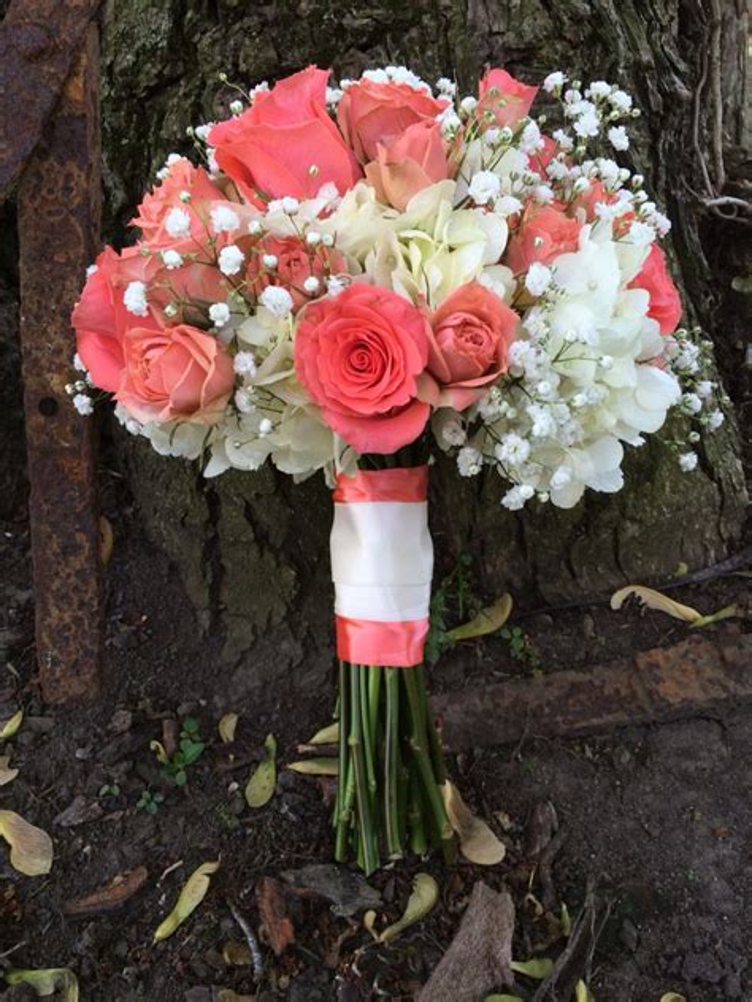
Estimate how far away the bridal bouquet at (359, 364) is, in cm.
31.7
